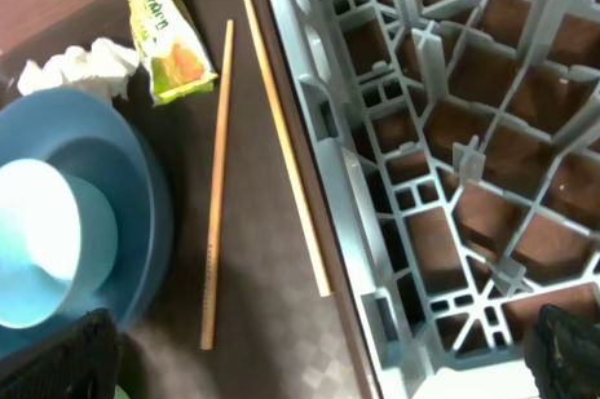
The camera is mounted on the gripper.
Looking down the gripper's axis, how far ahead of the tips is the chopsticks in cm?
The chopsticks are 19.8 cm ahead.
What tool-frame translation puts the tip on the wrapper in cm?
It's 11.1 cm to the left, 4.6 cm up and 25.3 cm forward.
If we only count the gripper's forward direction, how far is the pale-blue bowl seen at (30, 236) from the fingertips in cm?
21.7 cm.
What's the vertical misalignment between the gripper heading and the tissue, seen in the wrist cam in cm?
You need 2.0 cm up.
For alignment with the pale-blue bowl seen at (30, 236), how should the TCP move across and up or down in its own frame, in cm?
The in-plane displacement from the gripper axis to the pale-blue bowl seen at (30, 236) amounts to 23.3 cm to the left and 10.3 cm down.
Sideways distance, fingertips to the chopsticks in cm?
Close to 7.1 cm to the left.
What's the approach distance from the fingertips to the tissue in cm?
Close to 27.8 cm.
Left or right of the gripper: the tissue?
That's left.
